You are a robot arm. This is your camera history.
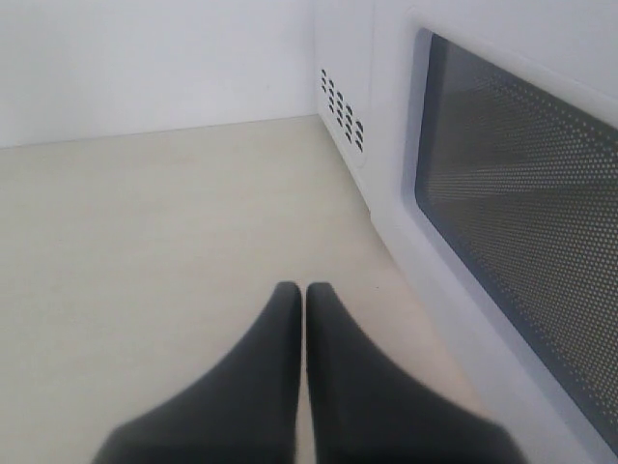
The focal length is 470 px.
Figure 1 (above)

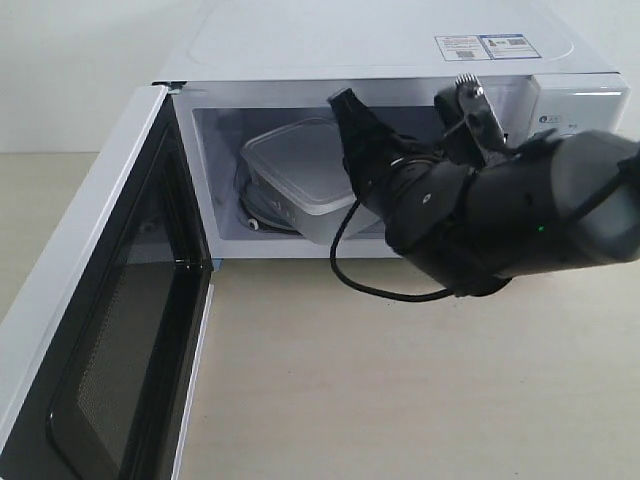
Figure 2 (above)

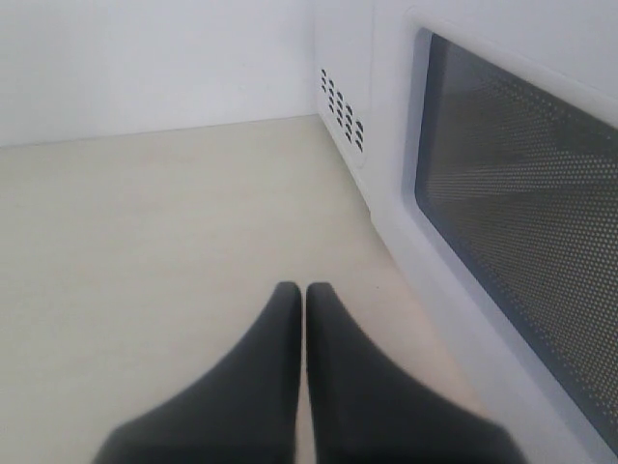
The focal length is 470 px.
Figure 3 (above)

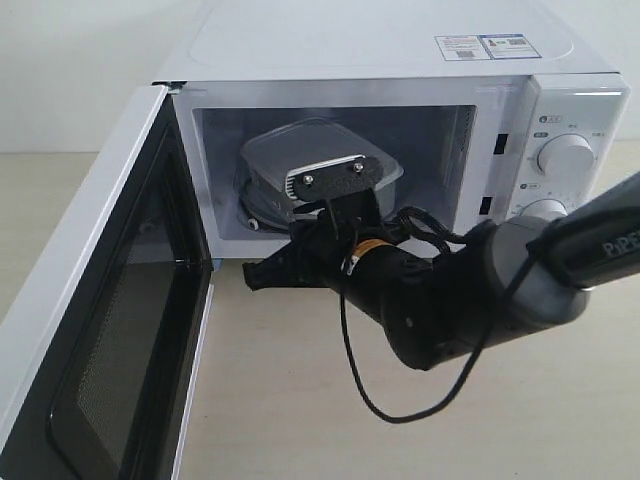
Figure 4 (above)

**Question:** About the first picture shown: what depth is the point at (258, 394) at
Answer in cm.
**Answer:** 6.6

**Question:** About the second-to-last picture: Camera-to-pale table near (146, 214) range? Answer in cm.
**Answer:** 50.8

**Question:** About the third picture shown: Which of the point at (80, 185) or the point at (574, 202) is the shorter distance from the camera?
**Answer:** point at (574, 202)

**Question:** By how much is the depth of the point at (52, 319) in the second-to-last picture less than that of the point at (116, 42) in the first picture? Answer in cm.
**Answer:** 21.4

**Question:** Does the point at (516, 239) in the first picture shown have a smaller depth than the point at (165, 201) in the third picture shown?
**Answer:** yes

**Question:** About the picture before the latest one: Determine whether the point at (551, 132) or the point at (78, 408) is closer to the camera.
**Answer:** point at (551, 132)

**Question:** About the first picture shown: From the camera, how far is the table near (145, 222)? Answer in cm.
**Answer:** 49.5

